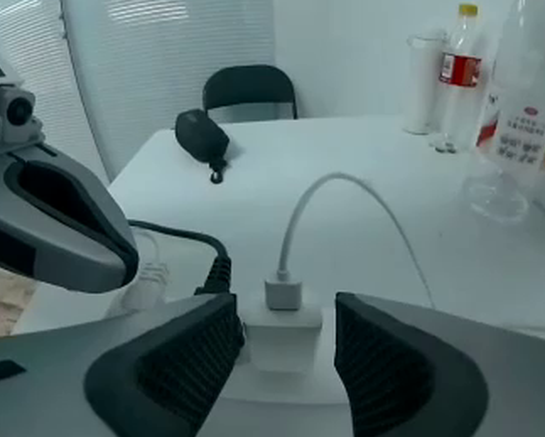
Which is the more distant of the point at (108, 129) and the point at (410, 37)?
point at (108, 129)
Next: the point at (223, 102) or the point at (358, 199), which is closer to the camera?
point at (358, 199)
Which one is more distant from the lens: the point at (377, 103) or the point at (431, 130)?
point at (377, 103)
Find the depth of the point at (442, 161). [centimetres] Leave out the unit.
35.4
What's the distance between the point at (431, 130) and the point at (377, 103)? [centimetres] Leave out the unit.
27.7
